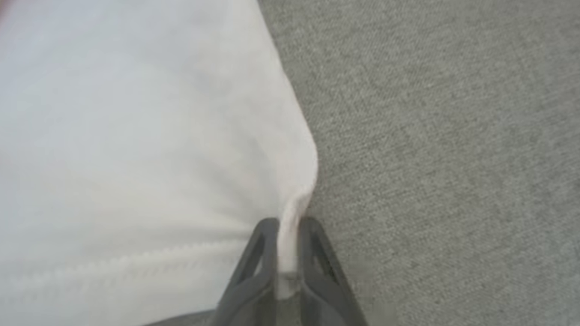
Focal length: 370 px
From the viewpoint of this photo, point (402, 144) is 4 inches away.
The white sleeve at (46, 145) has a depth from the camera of 4 inches.
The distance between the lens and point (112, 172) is 4 inches.
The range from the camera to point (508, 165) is 4 inches.
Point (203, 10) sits 4 inches from the camera.
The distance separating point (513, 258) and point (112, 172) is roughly 4 inches.
